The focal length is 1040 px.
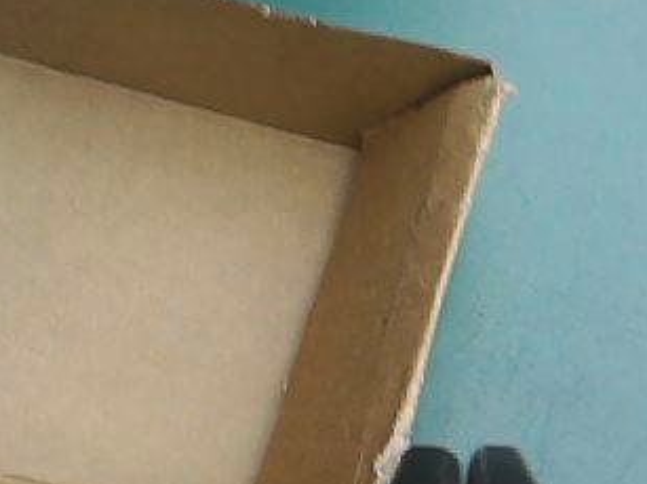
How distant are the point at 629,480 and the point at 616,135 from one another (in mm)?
157

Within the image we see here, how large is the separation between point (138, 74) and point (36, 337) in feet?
0.386

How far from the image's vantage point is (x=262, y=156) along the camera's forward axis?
46.5 cm

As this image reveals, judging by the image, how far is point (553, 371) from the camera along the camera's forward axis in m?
0.431

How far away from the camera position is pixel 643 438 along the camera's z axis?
0.421m

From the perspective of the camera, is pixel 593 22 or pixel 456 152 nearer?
pixel 456 152

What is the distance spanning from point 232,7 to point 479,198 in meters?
0.146

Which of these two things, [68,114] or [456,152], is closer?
[456,152]

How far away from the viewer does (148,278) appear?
0.447 meters

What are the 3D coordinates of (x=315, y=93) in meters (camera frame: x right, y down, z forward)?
(-0.003, -0.060, 0.424)

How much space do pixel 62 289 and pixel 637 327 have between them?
0.794 feet

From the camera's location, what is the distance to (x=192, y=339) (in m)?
0.438

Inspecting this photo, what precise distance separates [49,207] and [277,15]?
0.481ft

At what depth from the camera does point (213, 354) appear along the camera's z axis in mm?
436

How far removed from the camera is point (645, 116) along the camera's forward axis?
18.58 inches

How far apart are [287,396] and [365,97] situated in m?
0.124

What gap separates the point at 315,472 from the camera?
377 millimetres

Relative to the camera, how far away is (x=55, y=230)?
0.454m

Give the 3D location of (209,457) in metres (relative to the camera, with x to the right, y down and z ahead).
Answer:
(-0.044, 0.086, 0.421)

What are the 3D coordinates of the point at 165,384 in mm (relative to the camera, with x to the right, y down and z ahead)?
(-63, 57, 432)
